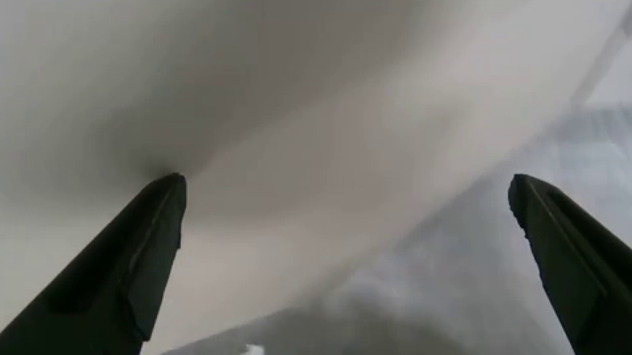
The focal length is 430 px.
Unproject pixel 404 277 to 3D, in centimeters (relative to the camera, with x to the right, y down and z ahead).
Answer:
(14.2, 16.0, 67.5)

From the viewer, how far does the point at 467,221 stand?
2.130 ft

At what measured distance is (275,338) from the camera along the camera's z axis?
0.754 m

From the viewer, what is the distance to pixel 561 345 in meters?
0.566

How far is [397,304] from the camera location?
67.2 centimetres

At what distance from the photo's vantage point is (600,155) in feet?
1.949

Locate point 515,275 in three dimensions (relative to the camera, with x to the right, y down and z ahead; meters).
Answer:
(0.290, 0.142, 0.610)

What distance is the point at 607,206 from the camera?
1.911 ft

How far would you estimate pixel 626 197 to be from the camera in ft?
1.902

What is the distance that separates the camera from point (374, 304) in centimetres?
68.8

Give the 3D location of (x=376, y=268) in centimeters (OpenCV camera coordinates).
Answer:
(10.1, 15.0, 69.7)

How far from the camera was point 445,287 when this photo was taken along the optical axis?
0.646 m
